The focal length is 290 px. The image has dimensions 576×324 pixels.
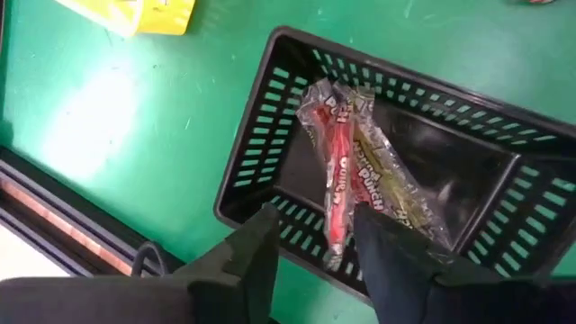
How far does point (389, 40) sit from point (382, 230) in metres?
0.127

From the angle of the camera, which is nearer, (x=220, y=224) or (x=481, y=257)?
(x=481, y=257)

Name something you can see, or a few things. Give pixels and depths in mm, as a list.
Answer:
- black slotted plastic bin (269, 135): 173 mm

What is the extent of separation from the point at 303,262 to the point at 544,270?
99mm

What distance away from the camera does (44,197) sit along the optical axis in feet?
0.870

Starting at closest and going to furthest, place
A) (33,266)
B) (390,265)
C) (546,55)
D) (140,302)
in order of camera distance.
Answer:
(140,302)
(390,265)
(546,55)
(33,266)

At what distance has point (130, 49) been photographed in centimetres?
22.4

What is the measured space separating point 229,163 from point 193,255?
0.388ft

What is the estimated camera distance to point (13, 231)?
0.898ft

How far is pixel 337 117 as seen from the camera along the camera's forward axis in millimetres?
159

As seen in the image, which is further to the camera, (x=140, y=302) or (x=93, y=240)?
(x=93, y=240)

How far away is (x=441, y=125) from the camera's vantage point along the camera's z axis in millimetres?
163

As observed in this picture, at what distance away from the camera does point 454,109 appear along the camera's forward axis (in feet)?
0.435

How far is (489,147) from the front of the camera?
158 millimetres

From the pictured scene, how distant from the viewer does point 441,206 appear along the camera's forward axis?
0.171 m

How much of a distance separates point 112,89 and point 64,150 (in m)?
0.084

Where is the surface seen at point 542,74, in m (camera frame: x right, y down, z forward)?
(0.128, -0.046, 0.146)

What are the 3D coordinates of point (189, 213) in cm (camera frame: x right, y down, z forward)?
(-8.0, 3.9, 23.1)
